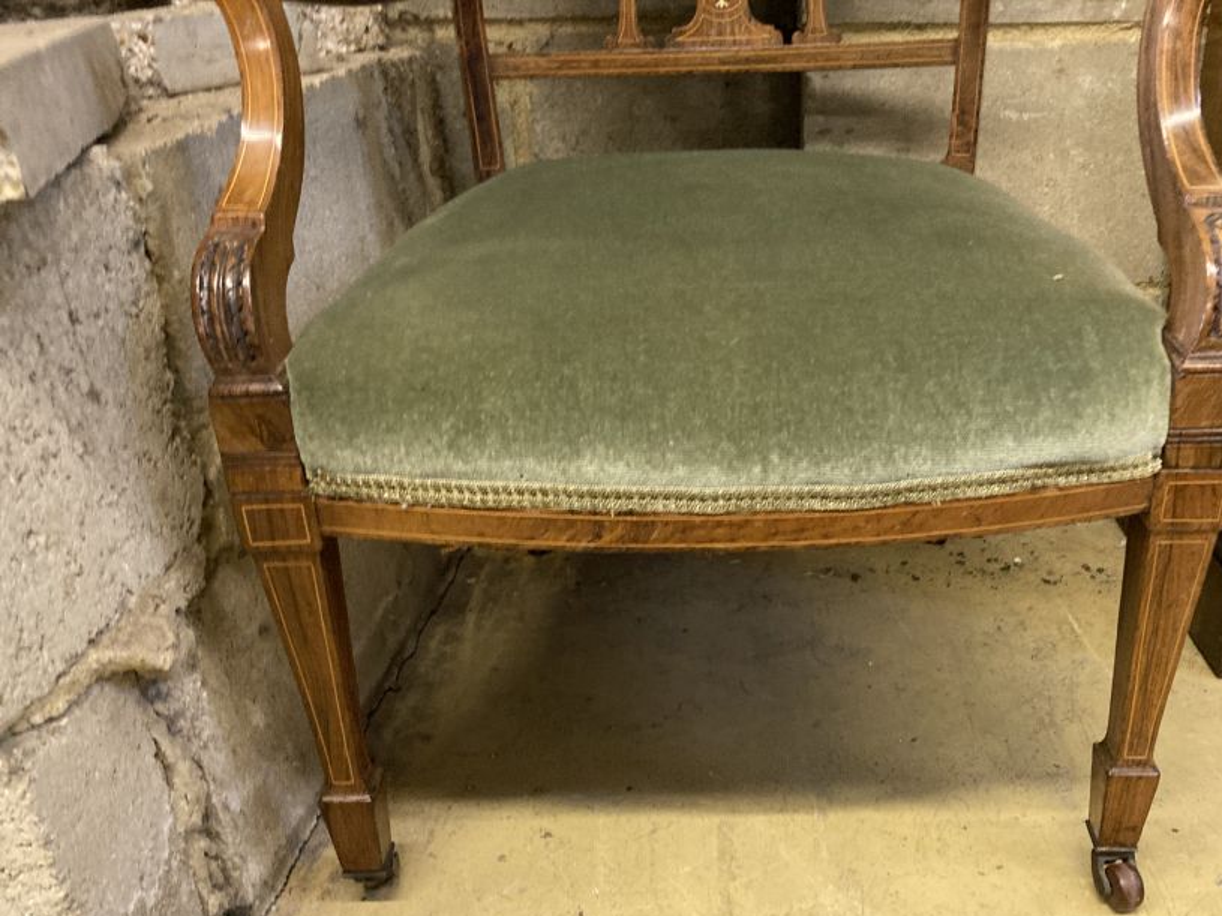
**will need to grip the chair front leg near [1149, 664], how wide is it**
Approximately 4.0 centimeters.

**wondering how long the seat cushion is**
around 50.8 centimeters

